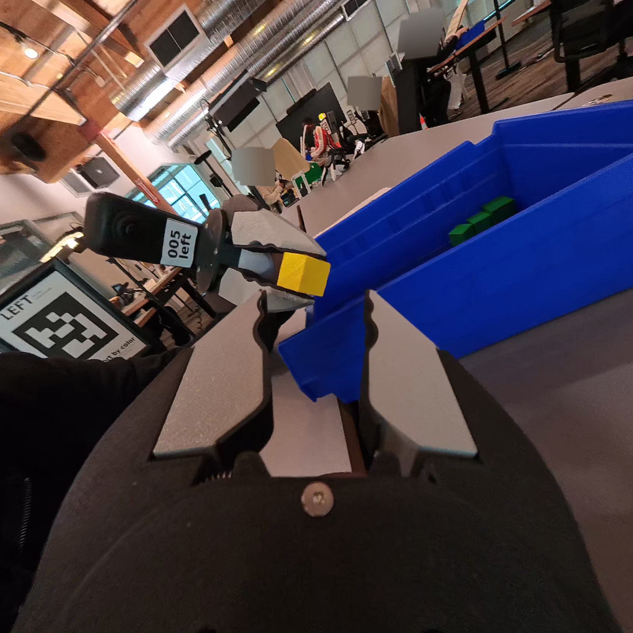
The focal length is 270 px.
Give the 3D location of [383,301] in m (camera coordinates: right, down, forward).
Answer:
(0.030, -0.007, 0.119)

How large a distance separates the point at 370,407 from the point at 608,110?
289mm

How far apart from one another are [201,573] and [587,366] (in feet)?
0.756

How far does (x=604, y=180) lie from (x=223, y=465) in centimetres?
22.0

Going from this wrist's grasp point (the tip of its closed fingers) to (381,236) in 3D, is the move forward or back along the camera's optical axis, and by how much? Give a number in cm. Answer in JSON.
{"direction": "forward", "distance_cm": 19.8}

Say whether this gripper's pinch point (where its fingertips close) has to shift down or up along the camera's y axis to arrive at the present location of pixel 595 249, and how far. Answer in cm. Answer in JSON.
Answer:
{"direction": "up", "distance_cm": 2.8}

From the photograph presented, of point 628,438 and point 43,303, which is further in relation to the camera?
point 43,303

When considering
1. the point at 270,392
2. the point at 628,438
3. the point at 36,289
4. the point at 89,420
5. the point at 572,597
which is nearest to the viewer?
the point at 572,597

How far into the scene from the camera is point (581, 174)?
230 millimetres

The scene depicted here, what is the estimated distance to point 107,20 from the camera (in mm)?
3052

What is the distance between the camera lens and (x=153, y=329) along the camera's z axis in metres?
2.064

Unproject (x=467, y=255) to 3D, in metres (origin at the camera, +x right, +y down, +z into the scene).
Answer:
(0.092, -0.037, 0.161)

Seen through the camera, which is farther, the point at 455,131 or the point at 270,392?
the point at 455,131

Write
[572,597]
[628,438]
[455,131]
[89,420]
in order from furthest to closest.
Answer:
1. [455,131]
2. [89,420]
3. [628,438]
4. [572,597]

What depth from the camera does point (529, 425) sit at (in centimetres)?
16.4

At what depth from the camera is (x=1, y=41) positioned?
267.0cm

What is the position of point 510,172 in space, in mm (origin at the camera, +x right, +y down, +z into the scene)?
(227, -168, 311)

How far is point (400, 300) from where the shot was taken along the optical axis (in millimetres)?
177

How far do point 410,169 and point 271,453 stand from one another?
30.91 inches

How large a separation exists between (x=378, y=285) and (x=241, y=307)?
292mm

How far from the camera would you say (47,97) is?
3.086 m

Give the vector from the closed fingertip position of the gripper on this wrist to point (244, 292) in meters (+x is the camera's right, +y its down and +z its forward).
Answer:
(-0.050, -0.002, 0.031)

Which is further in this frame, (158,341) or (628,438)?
(158,341)

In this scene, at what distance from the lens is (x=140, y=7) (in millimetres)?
3202

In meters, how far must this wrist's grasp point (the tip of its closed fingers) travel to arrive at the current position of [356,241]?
0.224

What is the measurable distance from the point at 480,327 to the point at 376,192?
0.685m

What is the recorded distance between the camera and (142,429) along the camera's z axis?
0.216 feet
